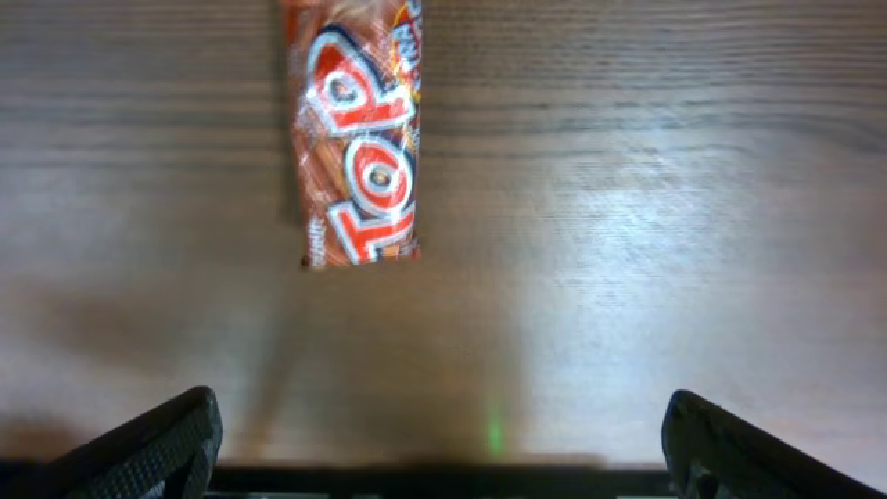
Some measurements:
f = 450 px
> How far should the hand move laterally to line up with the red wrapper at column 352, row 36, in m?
0.024 metres to the left
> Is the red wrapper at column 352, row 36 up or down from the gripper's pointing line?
up
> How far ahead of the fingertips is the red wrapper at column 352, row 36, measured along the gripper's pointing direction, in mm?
64 millimetres
